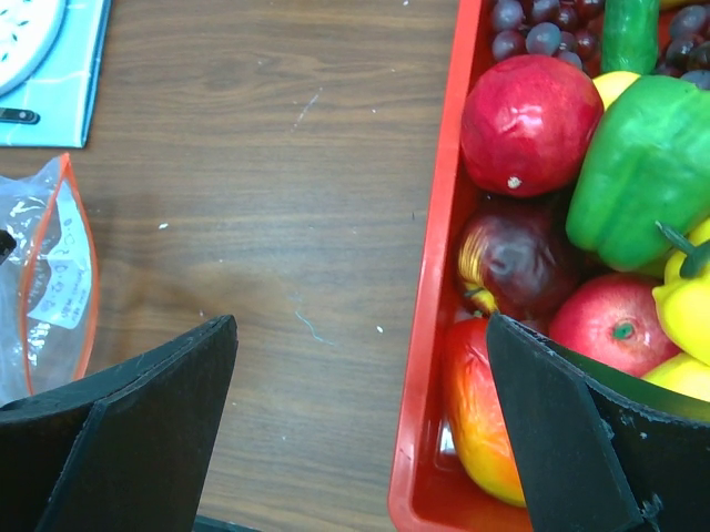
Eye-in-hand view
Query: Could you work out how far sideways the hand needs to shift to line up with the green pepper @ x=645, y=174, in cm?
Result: That's 12.4 cm to the right.
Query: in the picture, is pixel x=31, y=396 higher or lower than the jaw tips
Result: Pixel x=31, y=396 is lower in the picture.
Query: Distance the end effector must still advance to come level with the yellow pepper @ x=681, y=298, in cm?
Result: Around 2.1 cm to go.
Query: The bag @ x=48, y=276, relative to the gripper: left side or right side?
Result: The bag @ x=48, y=276? left.
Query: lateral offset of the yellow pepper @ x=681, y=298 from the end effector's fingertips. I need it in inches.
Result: Should be 5.1 in to the right.
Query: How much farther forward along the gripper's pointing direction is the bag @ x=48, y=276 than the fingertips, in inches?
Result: Still 6.8 in.
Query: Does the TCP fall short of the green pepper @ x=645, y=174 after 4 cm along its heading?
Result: Yep
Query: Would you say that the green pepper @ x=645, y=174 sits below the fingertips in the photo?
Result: Nope.
